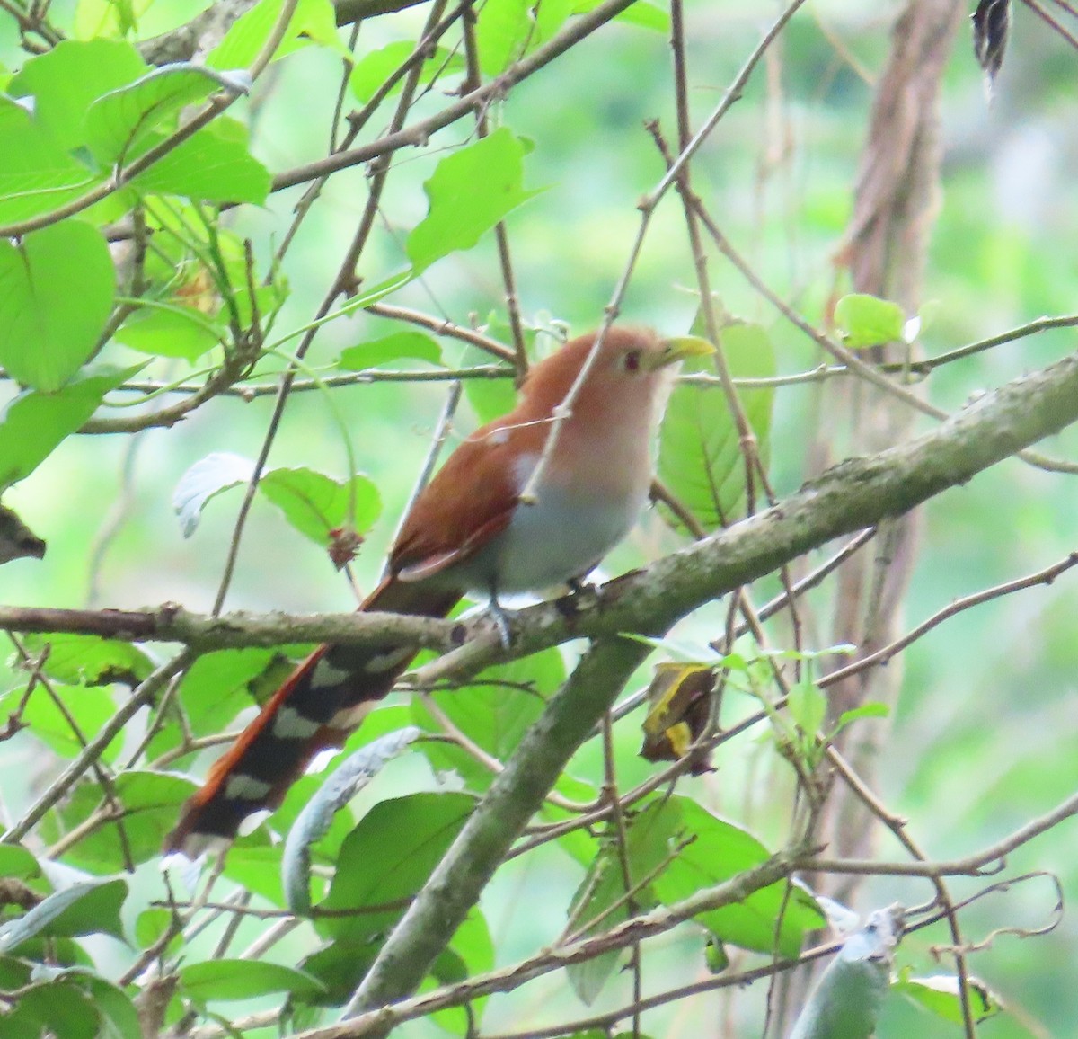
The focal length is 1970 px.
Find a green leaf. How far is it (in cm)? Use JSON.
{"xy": [715, 431], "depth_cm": 93.3}
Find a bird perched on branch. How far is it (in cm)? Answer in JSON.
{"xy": [472, 544], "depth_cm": 96.9}
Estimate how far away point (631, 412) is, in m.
1.013
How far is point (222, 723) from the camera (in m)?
0.968
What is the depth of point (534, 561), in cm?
98.1
